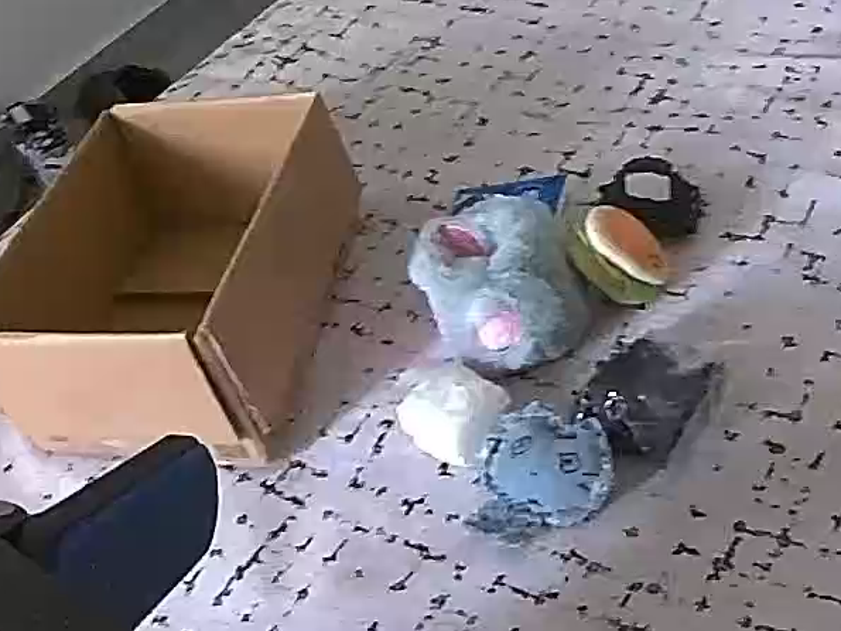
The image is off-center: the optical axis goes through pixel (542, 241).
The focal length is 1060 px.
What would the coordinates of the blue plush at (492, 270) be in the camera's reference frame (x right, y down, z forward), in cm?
-2.8, 3.8, 49.8
